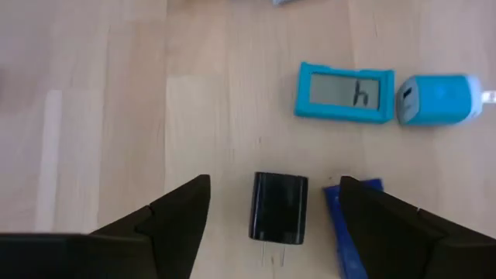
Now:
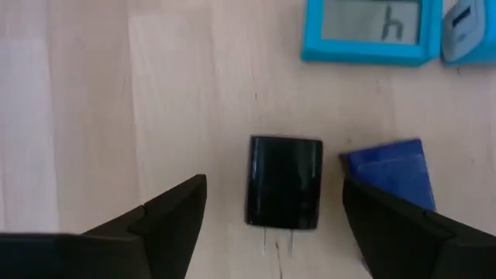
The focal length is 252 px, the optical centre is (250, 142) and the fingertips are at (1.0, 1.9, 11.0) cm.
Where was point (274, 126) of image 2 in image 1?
[273, 165]
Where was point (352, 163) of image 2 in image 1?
[330, 195]
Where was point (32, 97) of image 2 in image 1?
[87, 135]
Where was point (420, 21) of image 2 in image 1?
[379, 93]
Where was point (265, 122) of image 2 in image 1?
[266, 162]
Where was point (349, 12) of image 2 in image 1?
[330, 83]
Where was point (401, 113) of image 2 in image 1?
[370, 158]
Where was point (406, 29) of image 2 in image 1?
[370, 98]
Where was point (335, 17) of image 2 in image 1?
[320, 87]
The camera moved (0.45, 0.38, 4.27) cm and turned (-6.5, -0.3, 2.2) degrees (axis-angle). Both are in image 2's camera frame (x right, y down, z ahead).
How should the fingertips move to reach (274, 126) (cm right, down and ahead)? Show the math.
Match in image 1: (273, 165)
Lens distortion: small
Corrected for the turn = (273, 165) rotated by (6.5, 0.3, -2.2) degrees = (275, 135)
Disparity in y = 135 - 126 = 9 px, too small to triangulate
Estimated depth: about 13.6 cm
Right of the camera = (x - centre x) * depth / focal length = (274 - 250) * 13.6 / 252 = 1.3 cm
Down from the camera = (y - centre y) * depth / focal length = (126 - 142) * 13.6 / 252 = -0.9 cm
From the fingertips = (right, down, depth) - fingertips = (1.3, -0.9, 13.6) - (1.0, 1.9, 11.0) = (0.3, -2.8, 2.6) cm
Would the fingertips close on that exact spot? no
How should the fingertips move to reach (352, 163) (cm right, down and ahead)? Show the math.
Match in image 1: (330, 195)
Lens distortion: small
Corrected for the turn = (330, 195) rotated by (6.5, 0.3, -2.2) degrees = (332, 163)
Disparity in x = 332 - 352 = -20 px
Pixels from centre = 332 - 250 = 82 px
Depth = (focal length * move right - pixels from centre * move ahead) / disparity = (252 * 0.45 - 82 * 4.27) / (-20) = (113.4 - 350.14) / (-20) = -236.74 / (-20) = 11.8 cm
Right of the camera = (x - centre x) * depth / focal length = (352 - 250) * 11.8 / 252 = 4.8 cm
Down from the camera = (y - centre y) * depth / focal length = (163 - 142) * 11.8 / 252 = 1.0 cm
From the fingertips = (right, down, depth) - fingertips = (4.8, 1.0, 11.8) - (1.0, 1.9, 11.0) = (3.8, -0.9, 0.8) cm
Would the fingertips close on that exact spot? maybe
